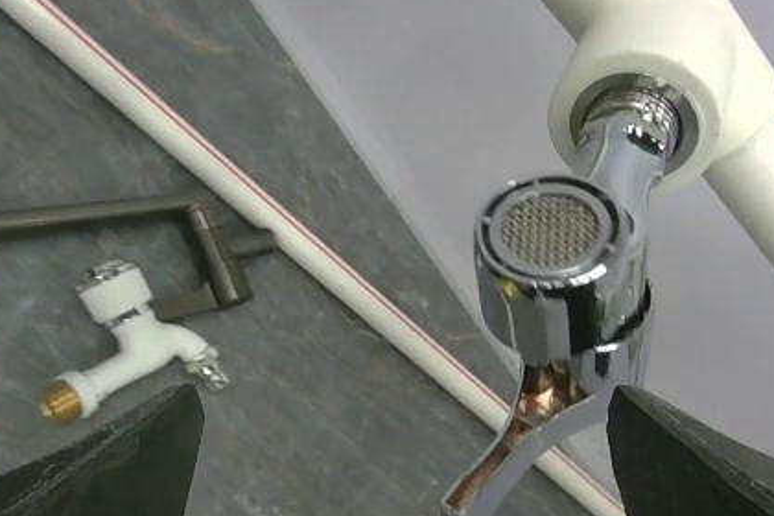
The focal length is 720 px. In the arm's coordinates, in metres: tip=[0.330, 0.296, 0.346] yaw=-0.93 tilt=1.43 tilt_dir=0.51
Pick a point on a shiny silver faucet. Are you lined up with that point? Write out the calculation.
Shiny silver faucet: pixel (531, 290)
Where the gripper would land if it went straight down: (402, 402)
Error right in the picture ~ -0.018 m, ignoring height (the point only appears right of the landing spot because of the viewpoint)
Error up in the picture ~ -0.002 m
Picture right, in the arm's axes = (cos(yaw), sin(yaw)) = (cos(-0.93), sin(-0.93)) = (0.598, -0.802)
Picture up, in the arm's axes = (-sin(yaw), cos(yaw)) = (0.802, 0.598)
Move = error right * picture right + error up * picture up = -0.018 * (0.598, -0.802) + (-0.002) * (0.802, 0.598) = (-0.012, 0.013) m
Target = tip + move = (0.330, 0.296) + (-0.012, 0.013) = (0.318, 0.309) m
Length of the move = sqrt((-0.012)**2 + 0.013**2) = 0.018 m
Lined up (within 0.02 m)? 0.018 < 0.02, so yes
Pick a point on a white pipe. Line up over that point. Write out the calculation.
White pipe: pixel (773, 185)
Where the gripper would land if it went straight down: (402, 402)
Error right in the picture ~ 0.080 m
Error up in the picture ~ 0.064 m
Picture right, in the arm's axes = (cos(yaw), sin(yaw)) = (cos(-0.93), sin(-0.93)) = (0.598, -0.802)
Picture up, in the arm's axes = (-sin(yaw), cos(yaw)) = (0.802, 0.598)
Move = error right * picture right + error up * picture up = 0.080 * (0.598, -0.802) + 0.064 * (0.802, 0.598) = (0.099, -0.026) m
Target = tip + move = (0.330, 0.296) + (0.099, -0.026) = (0.429, 0.270) m
Length of the move = sqrt(0.099**2 + (-0.026)**2) = 0.102 m
Lined up before moving (within 0.02 m)? 0.102 >= 0.02, so no
